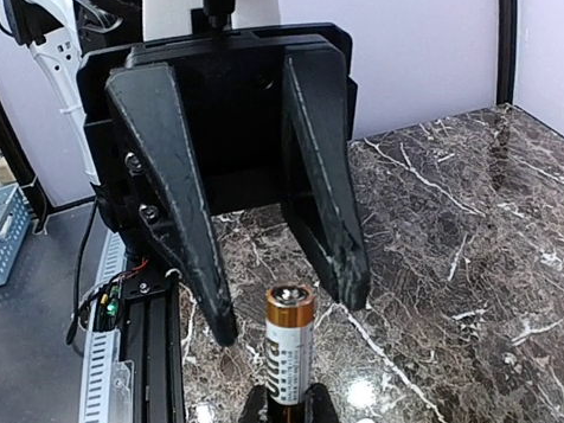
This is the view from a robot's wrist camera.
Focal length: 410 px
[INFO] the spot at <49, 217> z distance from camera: 71.8 cm
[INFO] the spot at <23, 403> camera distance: 39.1 cm
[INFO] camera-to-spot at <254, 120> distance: 14.1 cm
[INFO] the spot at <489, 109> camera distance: 75.4 cm
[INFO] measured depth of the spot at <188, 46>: 12.4 cm
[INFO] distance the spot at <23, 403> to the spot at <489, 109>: 94.6 cm
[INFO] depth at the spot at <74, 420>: 37.2 cm
